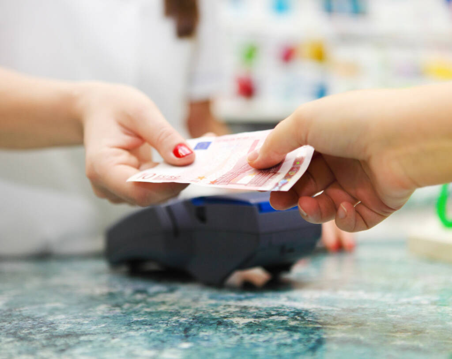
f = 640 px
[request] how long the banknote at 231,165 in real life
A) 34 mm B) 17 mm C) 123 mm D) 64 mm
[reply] C) 123 mm
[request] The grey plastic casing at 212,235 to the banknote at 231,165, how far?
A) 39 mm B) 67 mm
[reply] B) 67 mm
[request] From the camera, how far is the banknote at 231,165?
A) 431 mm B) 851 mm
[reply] A) 431 mm
